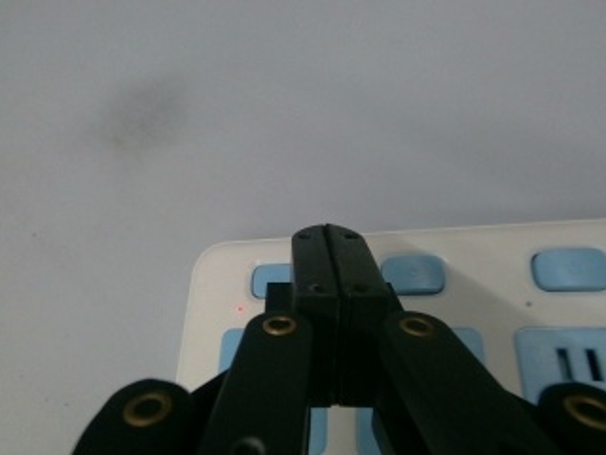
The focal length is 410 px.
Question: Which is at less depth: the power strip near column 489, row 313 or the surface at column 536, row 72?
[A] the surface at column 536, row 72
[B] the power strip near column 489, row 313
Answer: [B]

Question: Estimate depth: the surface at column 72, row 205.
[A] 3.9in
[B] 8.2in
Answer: [B]

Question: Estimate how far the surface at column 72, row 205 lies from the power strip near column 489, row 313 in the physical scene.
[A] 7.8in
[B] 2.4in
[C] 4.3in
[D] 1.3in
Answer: [A]

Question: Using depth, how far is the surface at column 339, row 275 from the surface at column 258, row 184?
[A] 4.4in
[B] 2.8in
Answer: [A]

